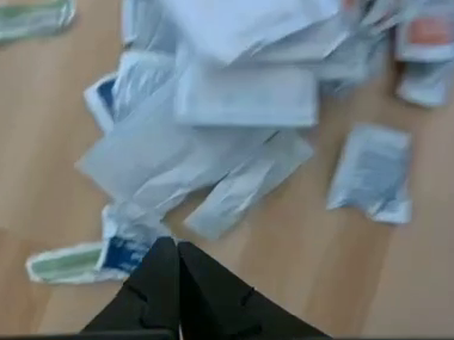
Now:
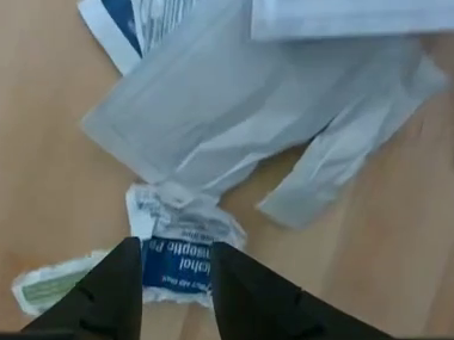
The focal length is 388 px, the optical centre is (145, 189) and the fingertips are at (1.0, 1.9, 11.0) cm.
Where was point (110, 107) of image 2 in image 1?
[94, 155]
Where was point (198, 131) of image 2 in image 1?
[146, 173]
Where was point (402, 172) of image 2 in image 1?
[285, 208]
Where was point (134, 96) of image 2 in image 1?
[109, 149]
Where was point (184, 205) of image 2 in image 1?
[136, 218]
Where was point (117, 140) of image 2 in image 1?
[98, 175]
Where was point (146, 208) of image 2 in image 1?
[112, 218]
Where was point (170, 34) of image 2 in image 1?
[130, 115]
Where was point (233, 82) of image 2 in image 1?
[166, 145]
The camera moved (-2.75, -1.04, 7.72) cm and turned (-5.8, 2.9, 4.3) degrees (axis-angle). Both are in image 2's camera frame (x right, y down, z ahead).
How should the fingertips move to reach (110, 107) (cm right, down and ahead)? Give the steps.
Same point in image 1: (94, 155)
Lens distortion: small
Without the rotation = (94, 155) rotated by (5.8, -2.9, -4.3) degrees = (69, 119)
Shift in x = 69 - 110 = -41 px
Pixels from centre = 69 - 145 = -76 px
Depth = (focal length × move right - pixels from centre × move ahead) / shift = (388 × (-2.75) - (-76) × 7.72) / (-41) = (-1067 - (-586.72)) / (-41) = -480.28 / (-41) = 11.7 cm
Right of the camera = (x - centre x) × depth / focal length = (110 - 145) × 11.7 / 388 = -1.1 cm
Down from the camera = (y - centre y) × depth / focal length = (107 - 189) × 11.7 / 388 = -2.5 cm
From the fingertips = (right, down, depth) - fingertips = (-1.1, -2.5, 11.7) - (1.0, 1.9, 11.0) = (-2.1, -4.4, 0.7) cm
Is that point where the fingertips would close? no
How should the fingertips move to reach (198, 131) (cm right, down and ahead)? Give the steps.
Same point in image 1: (146, 173)
Lens distortion: small
Without the rotation = (146, 173) rotated by (5.8, -2.9, -4.3) degrees = (124, 134)
Shift in x = 124 - 198 = -74 px
Pixels from centre = 124 - 145 = -21 px
Depth = (focal length × move right - pixels from centre × move ahead) / shift = (388 × (-2.75) - (-21) × 7.72) / (-74) = (-1067 - (-162.12)) / (-74) = -904.88 / (-74) = 12.2 cm
Right of the camera = (x - centre x) × depth / focal length = (198 - 145) × 12.2 / 388 = 1.7 cm
Down from the camera = (y - centre y) × depth / focal length = (131 - 189) × 12.2 / 388 = -1.8 cm
From the fingertips = (right, down, depth) - fingertips = (1.7, -1.8, 12.2) - (1.0, 1.9, 11.0) = (0.7, -3.7, 1.2) cm
Is that point where the fingertips would close? no
